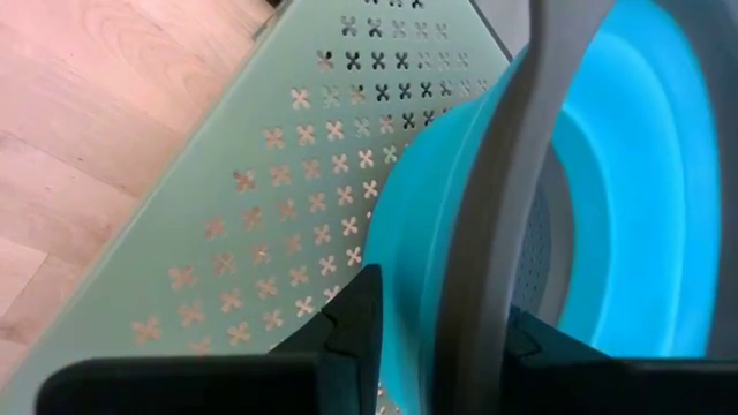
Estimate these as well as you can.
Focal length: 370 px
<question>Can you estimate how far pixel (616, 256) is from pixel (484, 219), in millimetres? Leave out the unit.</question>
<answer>161</answer>
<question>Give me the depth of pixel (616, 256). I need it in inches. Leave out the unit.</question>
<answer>7.2</answer>
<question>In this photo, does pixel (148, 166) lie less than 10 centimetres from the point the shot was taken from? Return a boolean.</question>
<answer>false</answer>
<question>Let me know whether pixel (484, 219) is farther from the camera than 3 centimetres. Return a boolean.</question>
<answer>true</answer>
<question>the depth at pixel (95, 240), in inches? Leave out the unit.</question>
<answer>8.4</answer>
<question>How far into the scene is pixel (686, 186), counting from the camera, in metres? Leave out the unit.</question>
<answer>0.161</answer>
